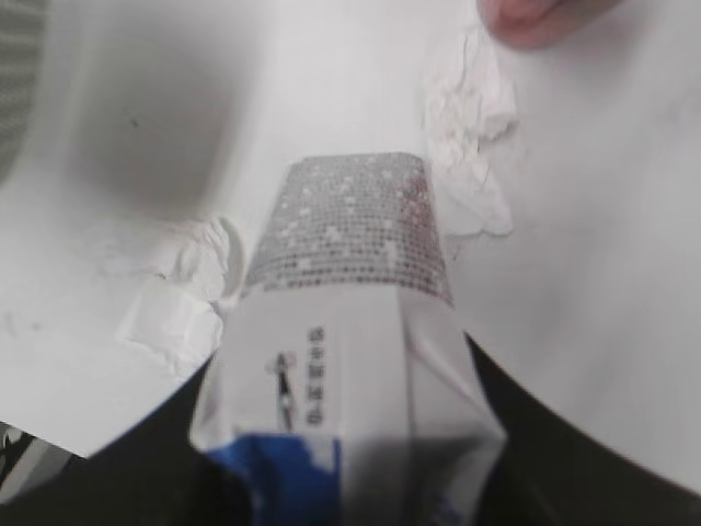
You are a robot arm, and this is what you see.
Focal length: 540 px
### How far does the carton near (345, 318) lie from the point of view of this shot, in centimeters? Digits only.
7.6

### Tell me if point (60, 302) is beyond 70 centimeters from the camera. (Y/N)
N.

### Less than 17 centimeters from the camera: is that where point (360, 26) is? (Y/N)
N.

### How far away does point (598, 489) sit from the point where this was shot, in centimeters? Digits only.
6.1

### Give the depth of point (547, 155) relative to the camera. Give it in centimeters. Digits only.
29.4

